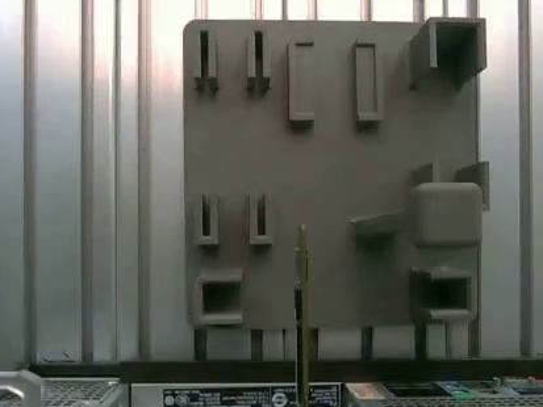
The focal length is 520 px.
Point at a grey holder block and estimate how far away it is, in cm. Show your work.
Location: (448, 45)
Edge pixels: (409, 52), (485, 52)
Size in pixels = 485 − 409 = 76 px
Physical size ≈ 5.0 cm
Depth = focal length × physical size / size in pixels = 520 × 5.0 / 76 = 34.2 cm
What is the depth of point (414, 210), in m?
0.24
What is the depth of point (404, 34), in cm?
37.2
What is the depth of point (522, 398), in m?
0.32
